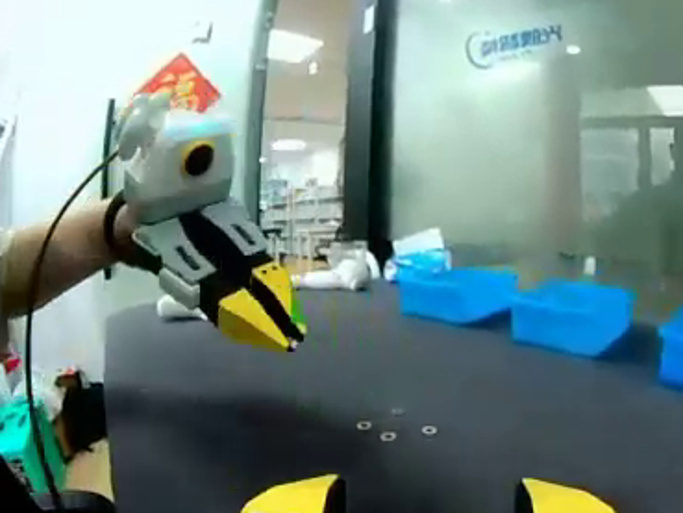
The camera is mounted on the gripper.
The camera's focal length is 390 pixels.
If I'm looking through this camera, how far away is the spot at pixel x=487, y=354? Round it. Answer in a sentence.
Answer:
It's about 38 cm away.
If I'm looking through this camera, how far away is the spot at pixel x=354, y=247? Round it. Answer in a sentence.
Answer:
It's about 87 cm away.
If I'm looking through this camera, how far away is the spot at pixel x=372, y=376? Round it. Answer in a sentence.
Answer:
It's about 34 cm away.
